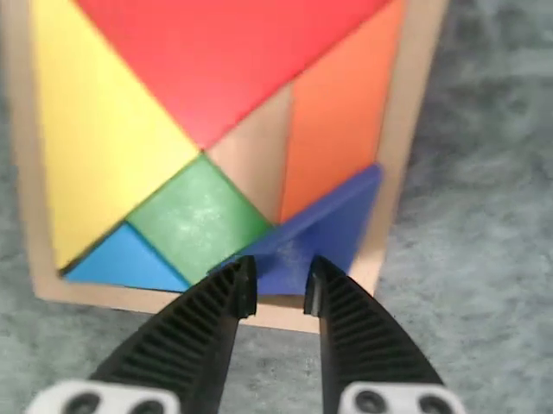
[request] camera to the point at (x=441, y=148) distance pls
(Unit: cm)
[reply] Around 12.4 cm
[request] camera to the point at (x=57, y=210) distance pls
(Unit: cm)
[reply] Around 13.6 cm
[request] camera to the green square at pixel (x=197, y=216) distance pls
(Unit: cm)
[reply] Around 13.0 cm
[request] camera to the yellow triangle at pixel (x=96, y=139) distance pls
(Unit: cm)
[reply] Around 12.5 cm
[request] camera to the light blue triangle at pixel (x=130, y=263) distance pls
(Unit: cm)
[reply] Around 14.0 cm
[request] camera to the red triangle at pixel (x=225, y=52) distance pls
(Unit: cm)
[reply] Around 11.0 cm
